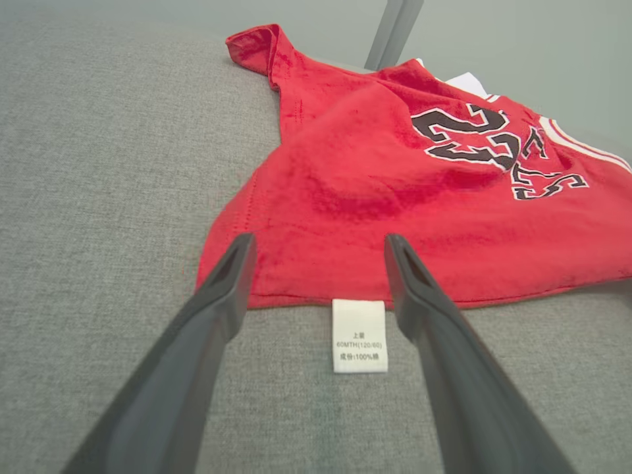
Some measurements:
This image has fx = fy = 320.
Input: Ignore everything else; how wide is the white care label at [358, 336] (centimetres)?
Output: Best guess: 2.6 cm.
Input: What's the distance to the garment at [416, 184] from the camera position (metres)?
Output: 0.204 m.
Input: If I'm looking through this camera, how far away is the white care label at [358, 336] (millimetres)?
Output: It's about 146 mm away.
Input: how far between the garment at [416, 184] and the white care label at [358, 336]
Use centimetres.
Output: Roughly 10.6 cm.
